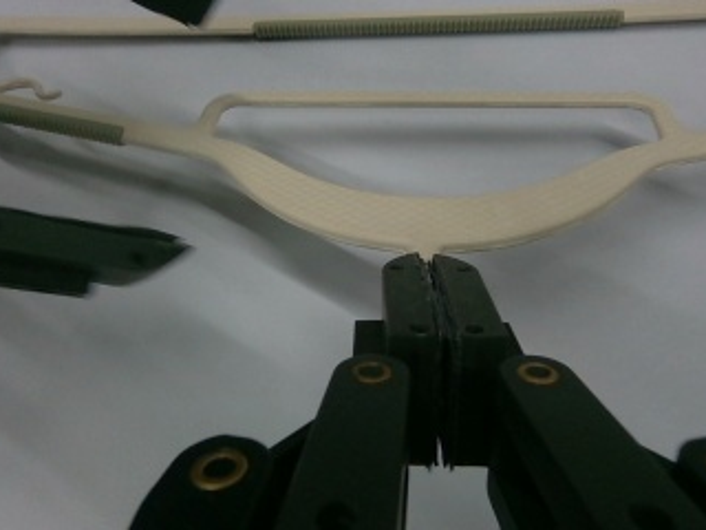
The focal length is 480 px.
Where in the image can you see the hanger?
(415, 217)

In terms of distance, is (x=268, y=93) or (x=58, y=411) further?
(x=268, y=93)

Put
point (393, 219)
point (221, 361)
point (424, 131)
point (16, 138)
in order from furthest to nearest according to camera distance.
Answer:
point (16, 138), point (424, 131), point (221, 361), point (393, 219)

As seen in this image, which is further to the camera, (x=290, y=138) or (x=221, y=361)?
(x=290, y=138)

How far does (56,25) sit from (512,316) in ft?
0.759

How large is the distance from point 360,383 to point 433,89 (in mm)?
145

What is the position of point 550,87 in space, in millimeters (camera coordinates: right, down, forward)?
(75, -67, 176)

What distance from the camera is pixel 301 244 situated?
16.7 cm

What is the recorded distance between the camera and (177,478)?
0.055 meters

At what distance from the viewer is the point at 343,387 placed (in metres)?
0.067

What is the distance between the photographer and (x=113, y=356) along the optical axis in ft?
0.533

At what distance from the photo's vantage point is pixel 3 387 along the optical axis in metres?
0.164

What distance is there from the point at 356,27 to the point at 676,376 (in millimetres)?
173

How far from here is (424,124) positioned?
17.8 cm

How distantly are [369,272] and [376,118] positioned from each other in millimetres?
63

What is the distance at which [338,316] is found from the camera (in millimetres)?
156

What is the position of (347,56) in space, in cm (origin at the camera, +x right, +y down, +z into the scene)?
(-0.2, -8.5, 19.5)

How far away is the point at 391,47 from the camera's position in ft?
0.635
